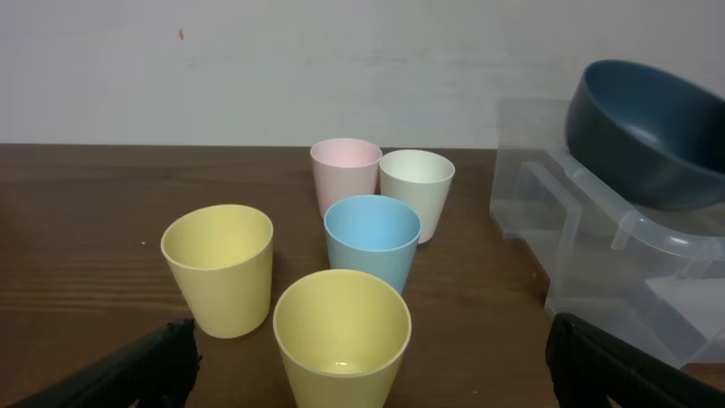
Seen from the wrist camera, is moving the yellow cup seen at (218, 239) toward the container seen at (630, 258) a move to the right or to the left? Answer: Right.
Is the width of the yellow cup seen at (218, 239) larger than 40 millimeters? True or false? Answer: True.
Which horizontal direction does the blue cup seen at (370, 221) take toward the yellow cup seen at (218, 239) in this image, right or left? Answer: Left.
